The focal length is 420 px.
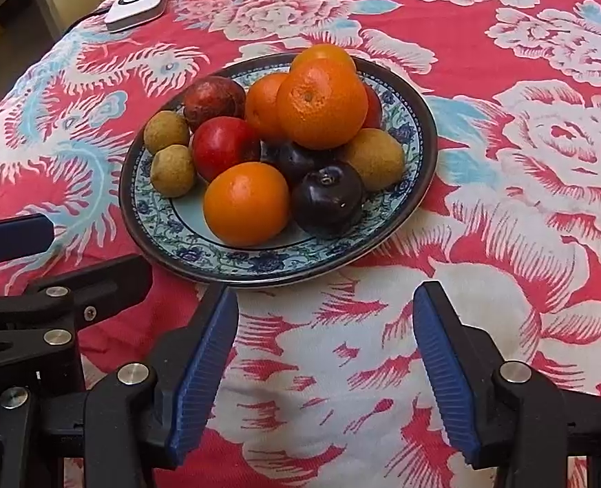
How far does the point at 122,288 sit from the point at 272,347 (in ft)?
0.19

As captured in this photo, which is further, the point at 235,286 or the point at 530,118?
the point at 530,118

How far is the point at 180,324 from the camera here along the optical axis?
158mm

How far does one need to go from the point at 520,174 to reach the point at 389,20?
0.17 meters

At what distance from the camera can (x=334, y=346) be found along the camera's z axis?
5.70 inches

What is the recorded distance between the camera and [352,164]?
0.16m

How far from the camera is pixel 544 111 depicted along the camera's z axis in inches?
7.63

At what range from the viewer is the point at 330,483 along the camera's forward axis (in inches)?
4.64

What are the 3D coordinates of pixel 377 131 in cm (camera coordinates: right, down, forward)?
(3.1, -4.5, 16.5)

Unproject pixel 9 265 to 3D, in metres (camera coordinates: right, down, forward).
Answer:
(-0.158, 0.017, 0.192)

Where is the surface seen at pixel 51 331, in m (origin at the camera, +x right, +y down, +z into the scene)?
(-0.062, 0.024, 0.091)

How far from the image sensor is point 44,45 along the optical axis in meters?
1.80

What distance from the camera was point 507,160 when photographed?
0.18m

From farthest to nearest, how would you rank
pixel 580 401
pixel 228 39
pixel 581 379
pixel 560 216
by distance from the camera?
1. pixel 228 39
2. pixel 560 216
3. pixel 581 379
4. pixel 580 401

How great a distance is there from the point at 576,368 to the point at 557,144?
4.46 inches

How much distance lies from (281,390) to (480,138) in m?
0.15

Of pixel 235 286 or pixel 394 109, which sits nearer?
pixel 235 286

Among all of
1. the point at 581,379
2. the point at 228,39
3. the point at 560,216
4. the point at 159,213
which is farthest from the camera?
the point at 228,39

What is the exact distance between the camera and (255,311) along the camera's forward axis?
6.20 inches

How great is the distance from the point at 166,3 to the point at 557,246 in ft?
1.28

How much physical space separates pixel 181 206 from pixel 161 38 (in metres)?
0.20

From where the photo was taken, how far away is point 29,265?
0.621 feet

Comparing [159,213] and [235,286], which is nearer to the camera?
[235,286]
